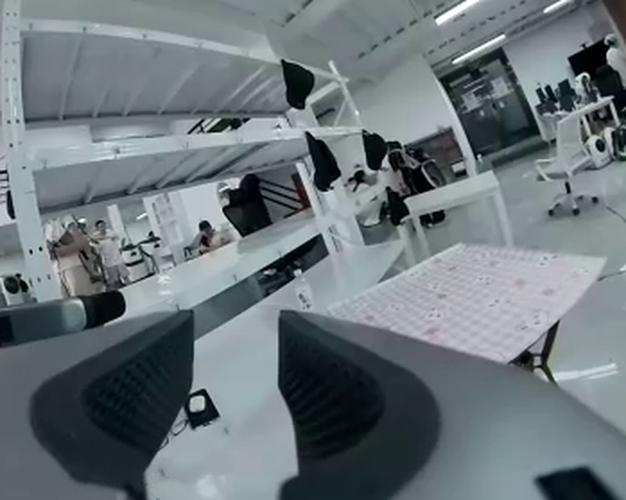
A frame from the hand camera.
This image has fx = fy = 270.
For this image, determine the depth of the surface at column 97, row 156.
46 cm
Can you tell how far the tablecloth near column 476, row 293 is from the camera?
90 cm
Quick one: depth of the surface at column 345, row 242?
225 cm
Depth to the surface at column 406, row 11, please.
266 cm
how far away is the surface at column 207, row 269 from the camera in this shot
82 cm
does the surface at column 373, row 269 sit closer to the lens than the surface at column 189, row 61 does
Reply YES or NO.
NO
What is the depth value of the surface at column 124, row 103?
88 cm
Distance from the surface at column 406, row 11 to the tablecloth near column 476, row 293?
360 cm
